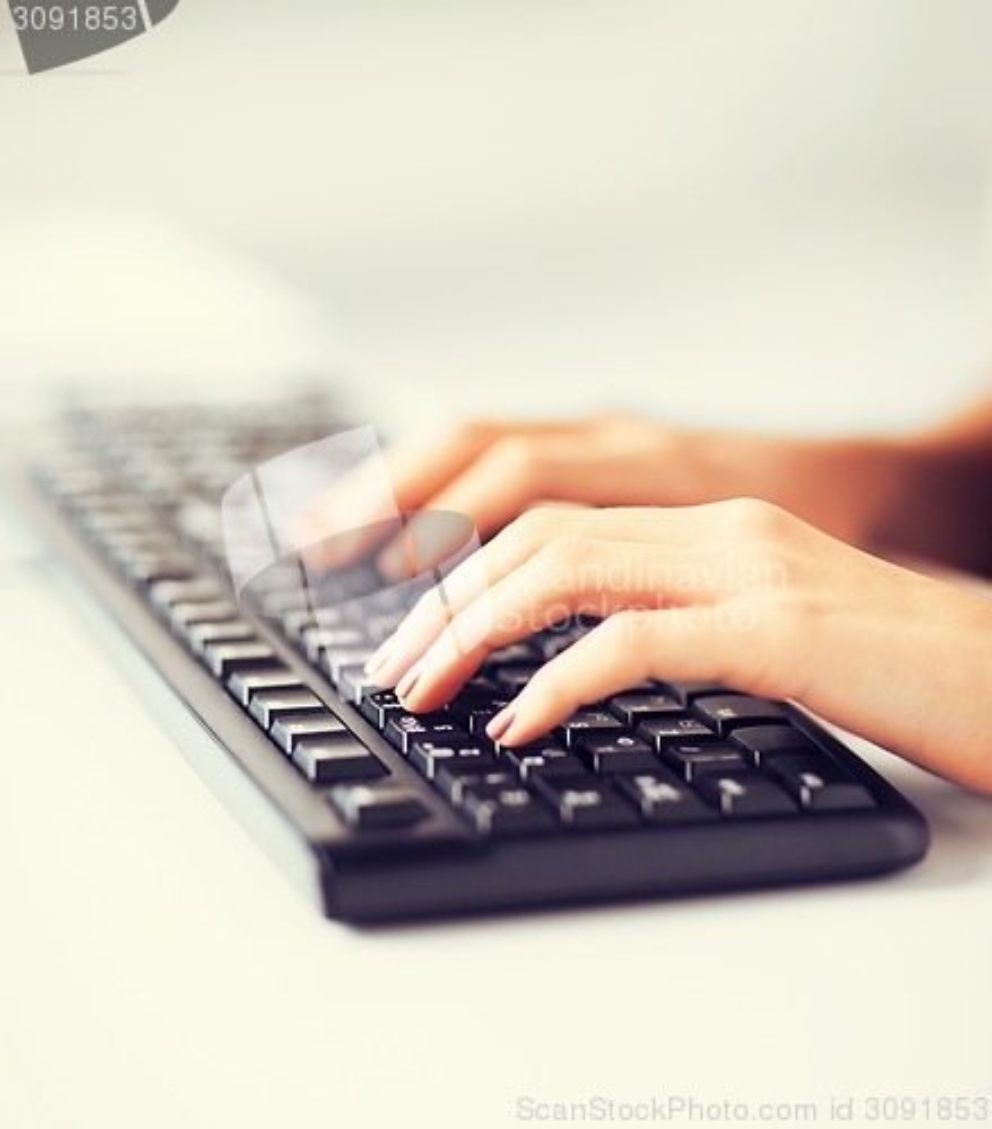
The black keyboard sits 852 millimeters from the camera.
